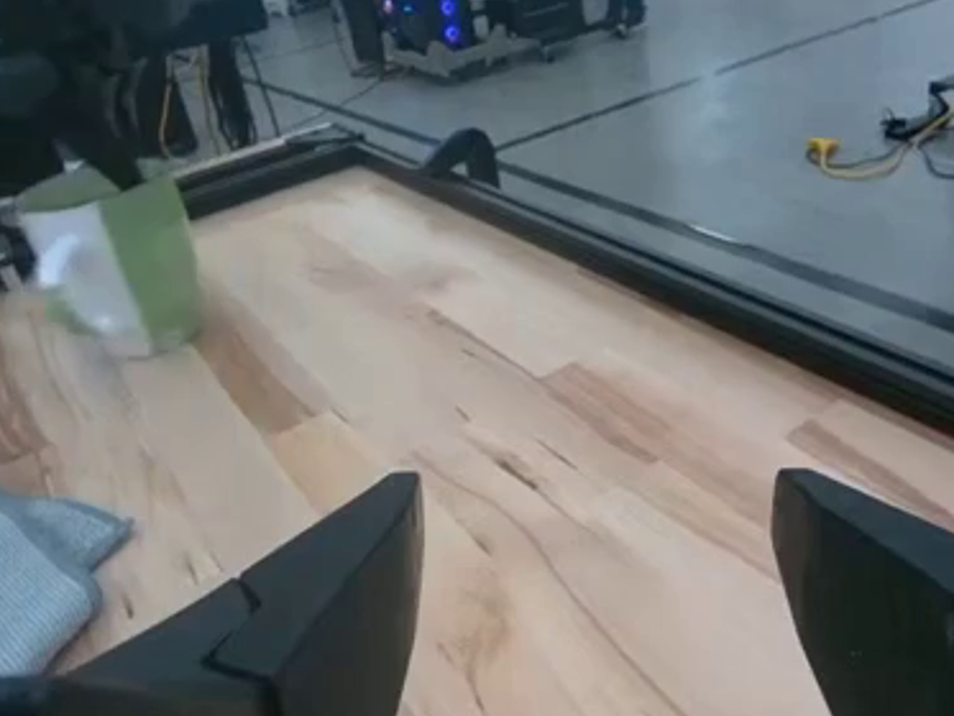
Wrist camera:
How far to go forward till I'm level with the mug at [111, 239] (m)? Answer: 0.370 meters
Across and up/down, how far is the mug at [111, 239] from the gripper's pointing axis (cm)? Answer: Left: 24.5 centimeters and down: 4.8 centimeters
